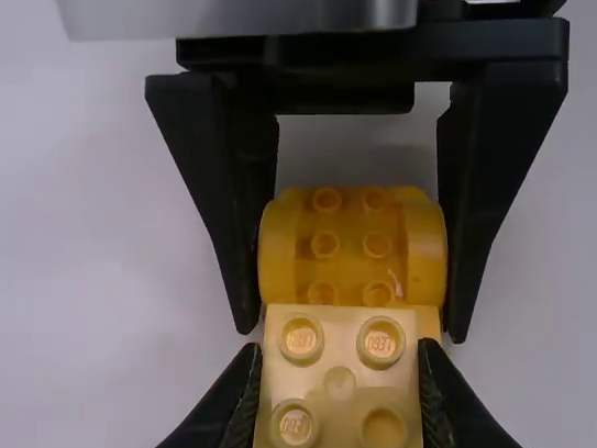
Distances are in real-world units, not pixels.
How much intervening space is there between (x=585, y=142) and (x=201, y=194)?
15.6 centimetres

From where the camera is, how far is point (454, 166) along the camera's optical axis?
0.117 m

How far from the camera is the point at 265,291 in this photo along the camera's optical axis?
12.7 cm

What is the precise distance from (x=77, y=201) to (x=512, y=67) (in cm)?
17.2

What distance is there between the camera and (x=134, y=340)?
15.4cm

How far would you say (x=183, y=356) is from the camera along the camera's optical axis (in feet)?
0.489

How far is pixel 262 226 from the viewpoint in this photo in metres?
0.129

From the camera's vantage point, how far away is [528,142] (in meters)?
0.098

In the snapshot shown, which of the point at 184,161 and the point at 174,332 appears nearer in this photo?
the point at 184,161

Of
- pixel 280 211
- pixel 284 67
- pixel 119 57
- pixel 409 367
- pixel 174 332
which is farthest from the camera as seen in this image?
pixel 119 57

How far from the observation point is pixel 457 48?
0.308 ft

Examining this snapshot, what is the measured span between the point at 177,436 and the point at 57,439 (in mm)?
107

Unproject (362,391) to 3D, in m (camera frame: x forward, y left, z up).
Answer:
(0.070, -0.010, -0.027)

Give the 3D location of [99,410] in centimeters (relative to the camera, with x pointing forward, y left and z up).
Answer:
(14.4, 6.5, -6.1)

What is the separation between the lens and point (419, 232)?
4.83 inches

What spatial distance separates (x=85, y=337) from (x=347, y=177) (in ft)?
0.376

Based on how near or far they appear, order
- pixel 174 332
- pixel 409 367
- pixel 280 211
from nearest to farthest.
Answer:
pixel 409 367 < pixel 280 211 < pixel 174 332

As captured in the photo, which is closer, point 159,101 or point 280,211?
point 159,101

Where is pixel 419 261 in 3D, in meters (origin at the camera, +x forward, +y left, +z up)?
(0.121, -0.035, -0.011)

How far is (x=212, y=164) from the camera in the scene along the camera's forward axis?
115 millimetres

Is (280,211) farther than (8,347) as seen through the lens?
No

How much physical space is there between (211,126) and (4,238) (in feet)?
0.410

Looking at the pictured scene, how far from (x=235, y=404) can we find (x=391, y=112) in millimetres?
116
